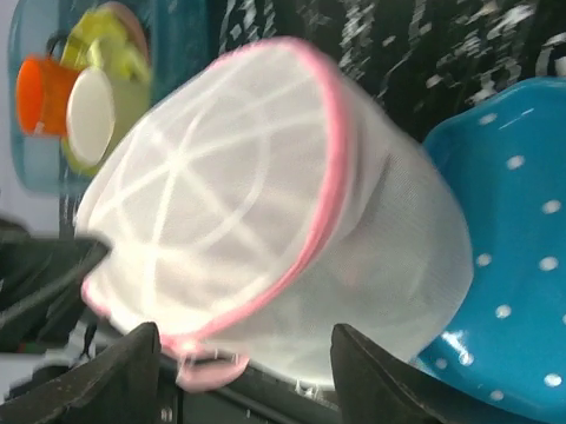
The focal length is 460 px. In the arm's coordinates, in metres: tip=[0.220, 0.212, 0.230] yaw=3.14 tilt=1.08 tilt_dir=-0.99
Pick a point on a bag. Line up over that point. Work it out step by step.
Bag: at (268, 210)
Going straight down, the gripper lands at: (417, 303)
Gap right in the picture ≈ -0.031 m
Gap up in the picture ≈ 0.045 m
Picture right, in the arm's axes = (cos(yaw), sin(yaw)) = (cos(3.14), sin(3.14)) = (-1.000, 0.002)
Picture up, in the arm's axes = (-sin(yaw), cos(yaw)) = (-0.002, -1.000)
Move = gap right · picture right + gap up · picture up = -0.031 · (-1.000, 0.002) + 0.045 · (-0.002, -1.000) = (0.031, -0.045) m
Goal = tip + move = (0.220, 0.212) + (0.031, -0.045) = (0.251, 0.167) m
Length of the move = √(0.031² + (-0.045)²) = 0.055 m
Already lined up (within 0.02 m)? 0.055 ≥ 0.02, so no
